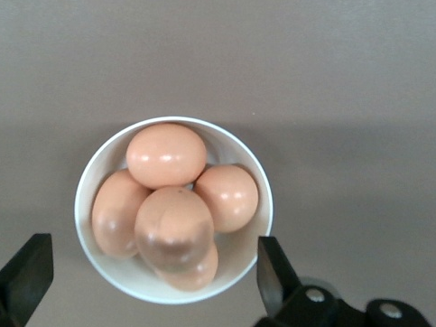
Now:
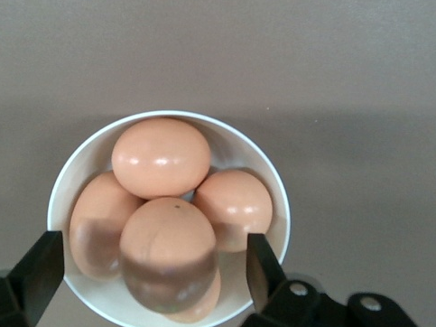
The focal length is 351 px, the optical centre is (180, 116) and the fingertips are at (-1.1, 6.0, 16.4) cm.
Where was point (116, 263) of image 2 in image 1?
[131, 243]
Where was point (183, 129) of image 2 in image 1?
[184, 132]
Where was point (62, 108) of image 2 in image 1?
[82, 119]
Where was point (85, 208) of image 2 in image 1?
[104, 199]
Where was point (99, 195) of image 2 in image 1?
[116, 188]
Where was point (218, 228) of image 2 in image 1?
[213, 211]
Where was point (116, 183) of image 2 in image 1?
[130, 178]
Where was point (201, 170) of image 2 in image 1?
[199, 164]
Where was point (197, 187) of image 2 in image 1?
[196, 179]
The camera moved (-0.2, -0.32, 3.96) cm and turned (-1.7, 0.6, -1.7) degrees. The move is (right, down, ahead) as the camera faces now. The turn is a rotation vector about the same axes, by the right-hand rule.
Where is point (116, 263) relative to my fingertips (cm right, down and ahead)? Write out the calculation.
Same point in image 1: (131, 243)
Lens distortion: small
Corrected for the turn = (131, 243) rotated by (1.7, -0.6, 1.7) degrees = (124, 230)
Parallax in y = 230 - 263 = -33 px
Pixels from centre = 230 - 116 = 114 px
Depth = (focal length · move down - pixels from centre · move ahead) / parallax = (351 · (-0.32) - 114 · 3.96) / (-33) = (-112.32 - 451.44) / (-33) = -563.76 / (-33) = 17.1 cm
Right of the camera = (x - centre x) · depth / focal length = (116 - 180) · 17.1 / 351 = -3.1 cm
Down from the camera = (y - centre y) · depth / focal length = (263 - 116) · 17.1 / 351 = 7.2 cm
From the fingertips = (right, down, depth) - fingertips = (-3.1, 7.2, 17.1) - (-1.1, 6.0, 16.4) = (-2.0, 1.2, 0.7) cm
Between the fingers? maybe
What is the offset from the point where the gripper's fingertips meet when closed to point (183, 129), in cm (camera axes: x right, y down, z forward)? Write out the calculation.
Same point in image 1: (184, 132)
Lens distortion: small
Corrected for the turn = (184, 132) rotated by (1.7, -0.6, 1.7) degrees = (180, 122)
Parallax in y = 122 - 129 = -7 px, too small to triangulate
Depth ≈ 16.8 cm
Right of the camera = (x - centre x) · depth / focal length = (183 - 180) · 16.8 / 351 = 0.1 cm
Down from the camera = (y - centre y) · depth / focal length = (129 - 116) · 16.8 / 351 = 0.6 cm
From the fingertips = (right, down, depth) - fingertips = (0.1, 0.6, 16.8) - (-1.1, 6.0, 16.4) = (1.2, -5.4, 0.4) cm
Between the fingers? no
